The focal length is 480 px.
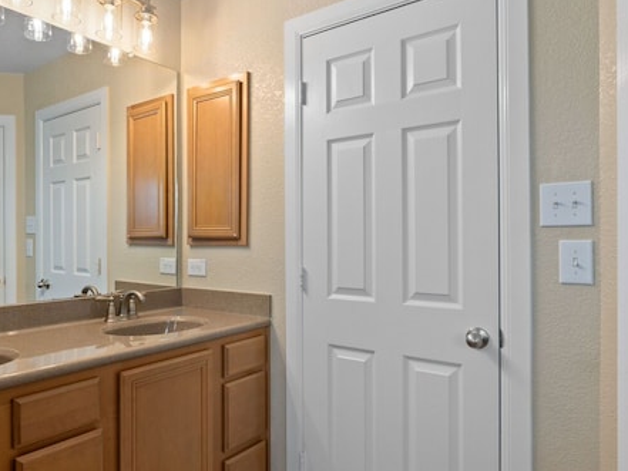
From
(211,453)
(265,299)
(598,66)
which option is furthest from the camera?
(265,299)

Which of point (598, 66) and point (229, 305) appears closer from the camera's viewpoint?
point (598, 66)

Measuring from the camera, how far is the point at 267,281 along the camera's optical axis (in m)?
2.12

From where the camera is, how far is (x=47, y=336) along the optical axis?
5.37 feet

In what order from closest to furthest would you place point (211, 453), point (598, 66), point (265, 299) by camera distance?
1. point (598, 66)
2. point (211, 453)
3. point (265, 299)

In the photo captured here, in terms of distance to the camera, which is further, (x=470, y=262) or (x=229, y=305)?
(x=229, y=305)

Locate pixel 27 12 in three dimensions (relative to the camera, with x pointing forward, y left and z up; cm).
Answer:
(176, 110, 86)

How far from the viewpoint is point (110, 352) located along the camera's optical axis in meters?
1.41

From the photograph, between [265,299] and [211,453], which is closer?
[211,453]

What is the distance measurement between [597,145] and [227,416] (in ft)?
5.01

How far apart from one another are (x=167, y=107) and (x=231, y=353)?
4.19ft

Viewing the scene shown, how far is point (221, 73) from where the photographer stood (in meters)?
2.28

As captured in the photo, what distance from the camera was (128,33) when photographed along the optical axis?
7.12ft

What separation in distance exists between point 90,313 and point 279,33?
1466mm

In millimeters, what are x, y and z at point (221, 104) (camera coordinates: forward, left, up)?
(2235, 438, 612)

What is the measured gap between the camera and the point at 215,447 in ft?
5.90

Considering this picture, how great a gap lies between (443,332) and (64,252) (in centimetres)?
152

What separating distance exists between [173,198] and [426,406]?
4.92ft

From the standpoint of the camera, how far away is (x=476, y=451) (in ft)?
5.28

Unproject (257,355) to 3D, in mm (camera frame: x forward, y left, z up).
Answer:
(2011, 245, -507)

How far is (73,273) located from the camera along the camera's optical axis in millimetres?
1954

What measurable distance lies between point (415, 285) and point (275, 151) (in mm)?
827

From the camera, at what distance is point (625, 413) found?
133 centimetres
